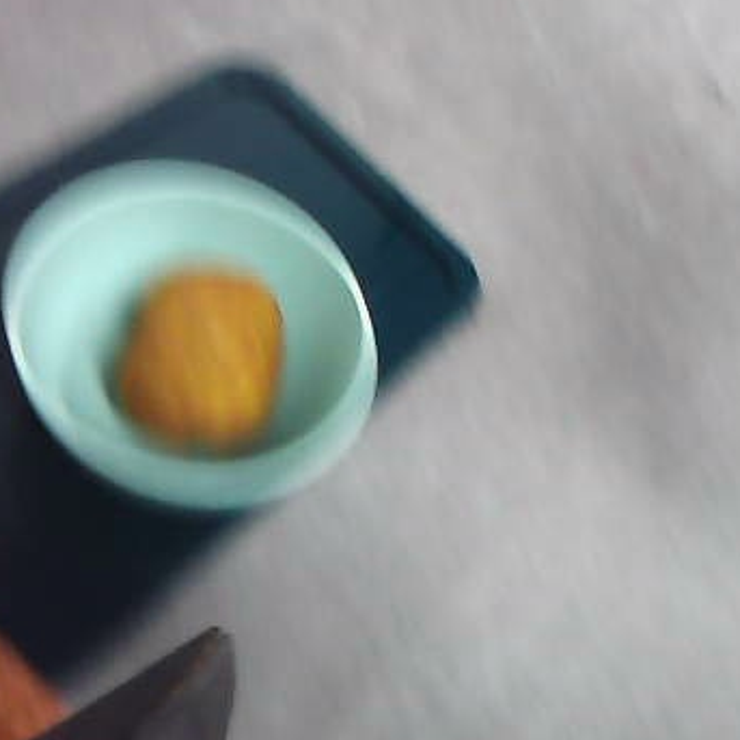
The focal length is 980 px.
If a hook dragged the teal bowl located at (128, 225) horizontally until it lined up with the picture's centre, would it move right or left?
right
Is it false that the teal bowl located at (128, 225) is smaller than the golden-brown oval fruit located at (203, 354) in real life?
yes
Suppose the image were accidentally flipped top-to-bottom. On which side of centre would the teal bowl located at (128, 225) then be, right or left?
left
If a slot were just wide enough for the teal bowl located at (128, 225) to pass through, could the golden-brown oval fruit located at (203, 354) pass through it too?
yes
